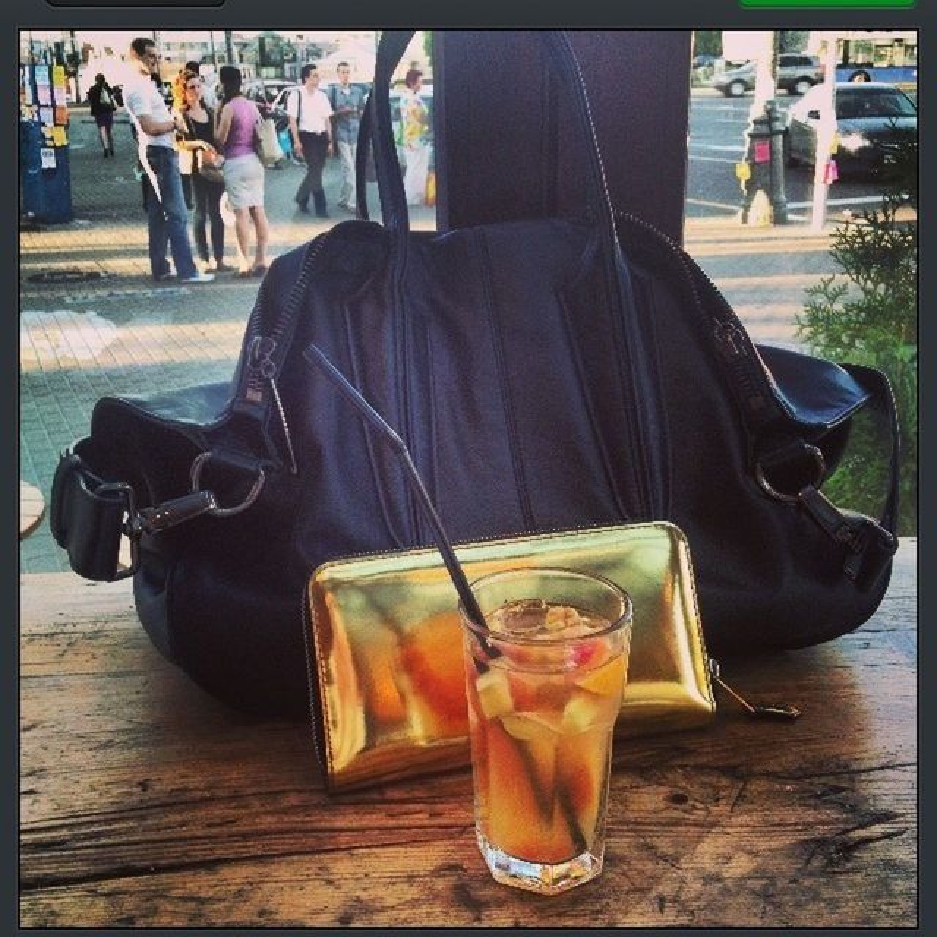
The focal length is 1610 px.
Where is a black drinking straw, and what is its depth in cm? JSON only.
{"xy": [444, 549], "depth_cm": 68.6}
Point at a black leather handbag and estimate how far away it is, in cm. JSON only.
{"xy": [483, 431], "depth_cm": 80.8}
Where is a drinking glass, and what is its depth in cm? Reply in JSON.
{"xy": [545, 719], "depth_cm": 66.9}
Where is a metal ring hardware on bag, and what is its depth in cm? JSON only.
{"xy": [128, 524], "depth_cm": 78.6}
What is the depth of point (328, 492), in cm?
77.7
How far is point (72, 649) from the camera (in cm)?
84.7
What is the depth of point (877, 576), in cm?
82.6
